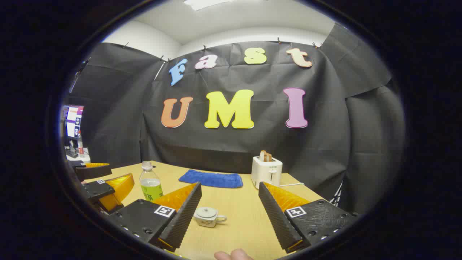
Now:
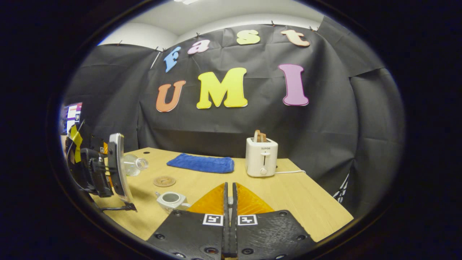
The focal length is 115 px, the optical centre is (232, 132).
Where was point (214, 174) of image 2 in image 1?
[226, 189]
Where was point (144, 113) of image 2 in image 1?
[148, 125]
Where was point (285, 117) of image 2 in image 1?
[287, 138]
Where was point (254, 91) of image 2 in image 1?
[260, 114]
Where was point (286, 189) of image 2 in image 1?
hidden
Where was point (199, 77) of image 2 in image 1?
[207, 96]
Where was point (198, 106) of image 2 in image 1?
[206, 125]
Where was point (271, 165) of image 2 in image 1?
[277, 180]
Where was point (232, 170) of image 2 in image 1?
[242, 185]
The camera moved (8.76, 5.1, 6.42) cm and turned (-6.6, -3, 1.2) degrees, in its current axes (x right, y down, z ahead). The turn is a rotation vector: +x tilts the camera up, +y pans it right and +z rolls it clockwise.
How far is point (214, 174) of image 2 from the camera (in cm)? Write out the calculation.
Match in image 1: (226, 189)
Lens distortion: too large to triangulate
Depth by eye ≈ 48.4 cm
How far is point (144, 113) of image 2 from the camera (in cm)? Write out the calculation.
Match in image 1: (148, 125)
Lens distortion: too large to triangulate
Depth by eye ≈ 87.0 cm
